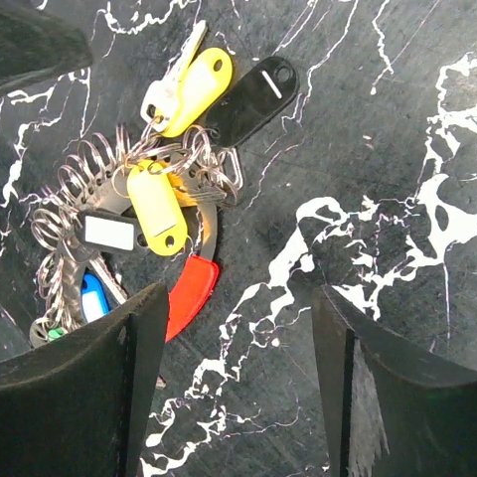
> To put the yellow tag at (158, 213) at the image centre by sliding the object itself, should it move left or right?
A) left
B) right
B) right
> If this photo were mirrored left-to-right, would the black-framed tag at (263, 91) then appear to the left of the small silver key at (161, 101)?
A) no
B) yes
B) yes
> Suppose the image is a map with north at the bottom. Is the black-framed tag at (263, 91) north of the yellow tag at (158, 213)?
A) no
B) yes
A) no
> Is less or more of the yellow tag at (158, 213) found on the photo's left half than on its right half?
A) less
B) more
B) more
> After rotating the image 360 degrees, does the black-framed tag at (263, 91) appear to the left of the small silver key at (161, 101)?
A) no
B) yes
A) no
